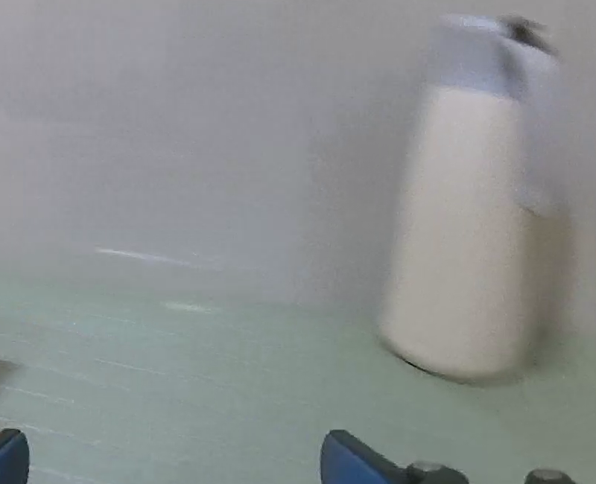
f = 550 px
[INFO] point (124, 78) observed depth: 48.2 centimeters
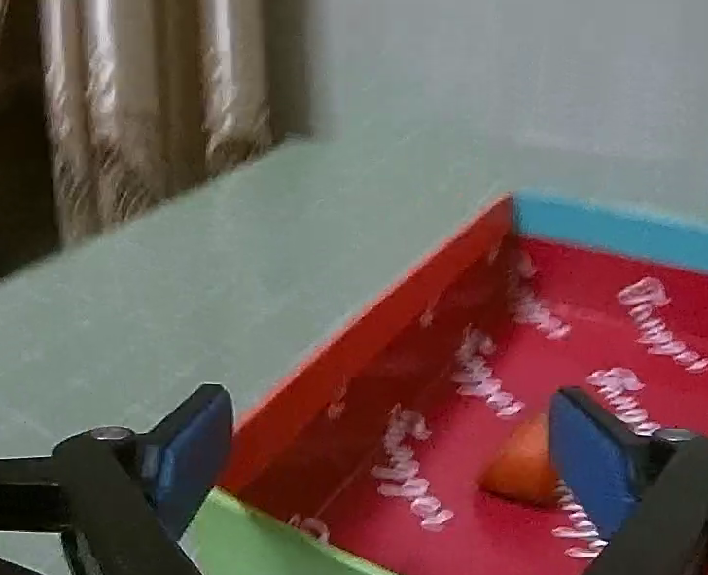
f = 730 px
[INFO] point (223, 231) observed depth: 45.2 centimeters
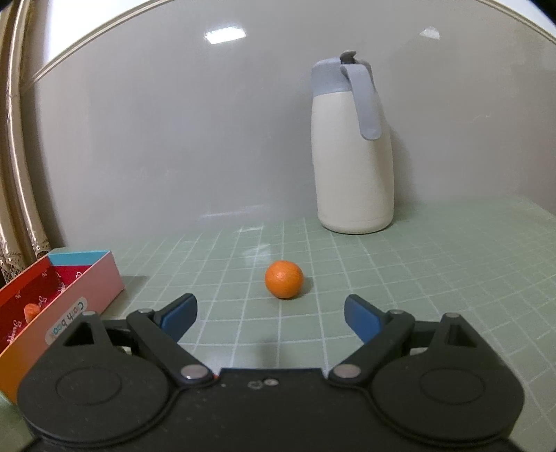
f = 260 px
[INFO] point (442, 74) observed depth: 35.6 centimeters
